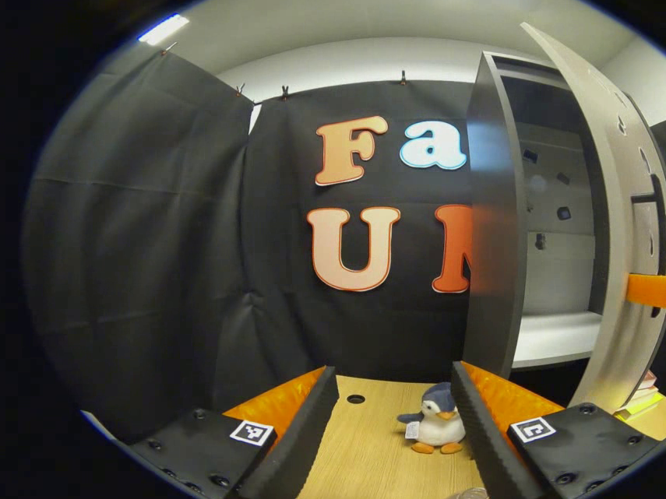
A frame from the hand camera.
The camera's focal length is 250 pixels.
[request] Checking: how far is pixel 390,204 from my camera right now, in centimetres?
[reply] About 79.2 centimetres
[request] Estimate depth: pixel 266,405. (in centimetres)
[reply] About 9.7 centimetres
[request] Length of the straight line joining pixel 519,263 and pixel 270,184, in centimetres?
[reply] About 88.8 centimetres
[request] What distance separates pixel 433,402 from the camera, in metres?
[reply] About 0.372 metres
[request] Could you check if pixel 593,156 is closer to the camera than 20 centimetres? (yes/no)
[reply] No
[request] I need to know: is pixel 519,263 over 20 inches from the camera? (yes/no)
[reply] No
